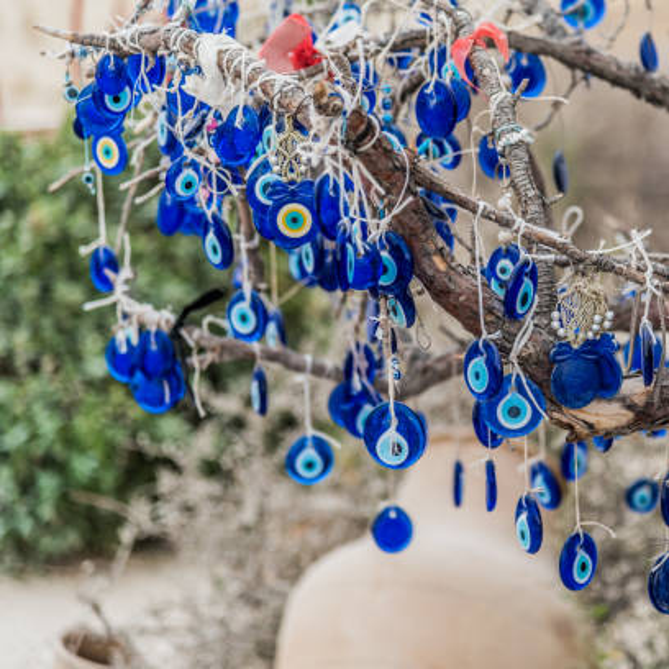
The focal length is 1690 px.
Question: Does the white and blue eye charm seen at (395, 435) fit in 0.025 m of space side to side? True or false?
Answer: False.

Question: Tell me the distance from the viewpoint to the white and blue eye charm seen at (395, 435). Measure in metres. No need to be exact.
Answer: 1.3

